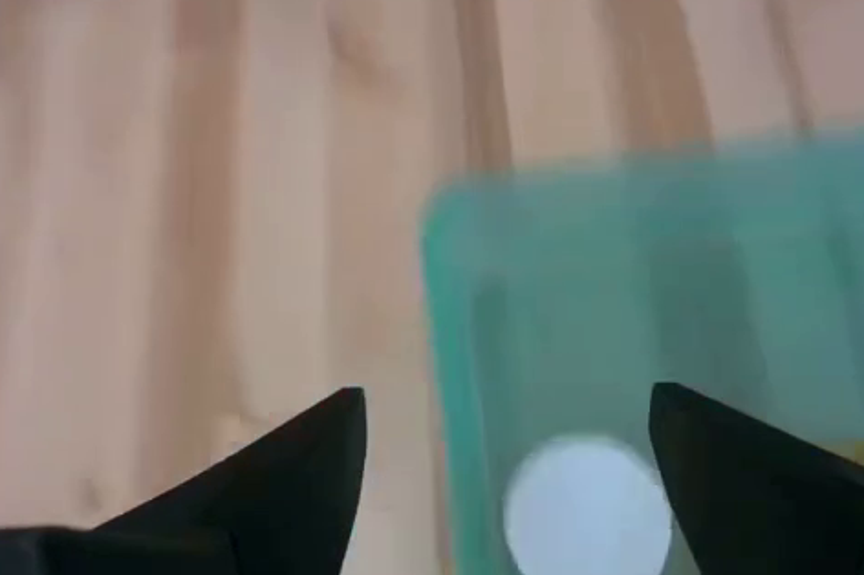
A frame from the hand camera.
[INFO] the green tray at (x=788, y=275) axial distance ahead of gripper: 13 cm.
